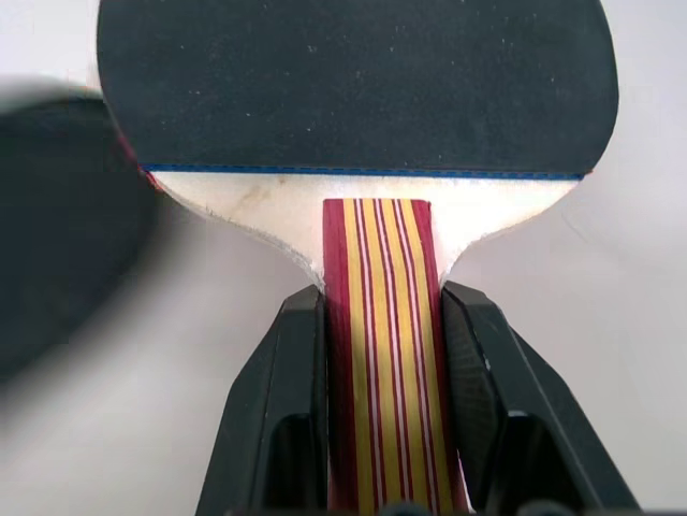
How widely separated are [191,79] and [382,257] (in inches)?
2.57

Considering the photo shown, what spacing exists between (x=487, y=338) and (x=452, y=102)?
0.224 feet

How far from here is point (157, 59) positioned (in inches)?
4.09

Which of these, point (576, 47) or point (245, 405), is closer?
point (245, 405)

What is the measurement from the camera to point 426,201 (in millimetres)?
100

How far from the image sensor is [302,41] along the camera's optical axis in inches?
4.28

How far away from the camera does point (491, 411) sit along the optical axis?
0.06 meters

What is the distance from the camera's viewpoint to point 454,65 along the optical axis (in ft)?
0.37

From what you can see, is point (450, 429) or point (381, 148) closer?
point (450, 429)

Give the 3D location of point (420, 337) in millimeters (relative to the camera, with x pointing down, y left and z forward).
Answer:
(15, -16, 81)

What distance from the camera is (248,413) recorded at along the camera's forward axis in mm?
62

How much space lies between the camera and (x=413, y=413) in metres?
0.08

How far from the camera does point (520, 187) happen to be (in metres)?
0.11

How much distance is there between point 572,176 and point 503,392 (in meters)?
0.07

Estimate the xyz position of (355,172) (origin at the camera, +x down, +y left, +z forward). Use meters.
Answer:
(-0.021, -0.004, 0.104)

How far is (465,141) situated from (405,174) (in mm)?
20

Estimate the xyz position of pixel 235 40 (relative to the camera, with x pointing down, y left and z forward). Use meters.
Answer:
(-0.055, 0.026, 0.106)

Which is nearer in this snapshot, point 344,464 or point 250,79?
point 344,464

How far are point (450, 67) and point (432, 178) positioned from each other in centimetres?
3.3

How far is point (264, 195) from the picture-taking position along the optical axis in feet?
0.33
